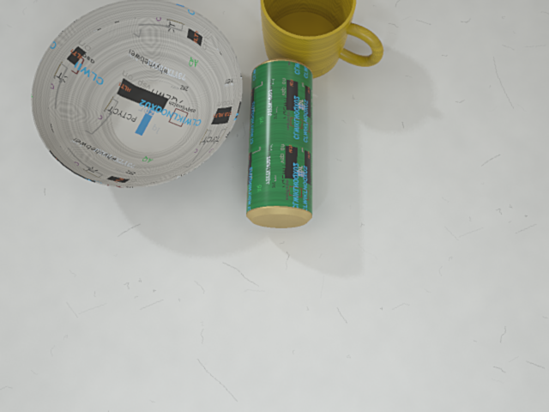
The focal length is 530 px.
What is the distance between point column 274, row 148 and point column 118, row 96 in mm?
165 millimeters
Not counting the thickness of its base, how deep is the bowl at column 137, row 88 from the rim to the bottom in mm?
51 millimeters
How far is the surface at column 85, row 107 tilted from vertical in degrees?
51 degrees
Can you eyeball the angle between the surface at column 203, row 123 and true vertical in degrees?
52 degrees
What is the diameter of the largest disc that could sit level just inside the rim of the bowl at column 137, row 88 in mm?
167 millimeters
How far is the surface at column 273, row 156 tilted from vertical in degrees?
77 degrees
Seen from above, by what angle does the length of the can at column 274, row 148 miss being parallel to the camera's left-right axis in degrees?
89 degrees
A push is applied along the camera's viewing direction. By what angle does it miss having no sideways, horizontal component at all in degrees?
16 degrees
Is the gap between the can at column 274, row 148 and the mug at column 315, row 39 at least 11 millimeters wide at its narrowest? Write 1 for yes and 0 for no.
0
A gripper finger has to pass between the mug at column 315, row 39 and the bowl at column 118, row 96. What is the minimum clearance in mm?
33 millimeters
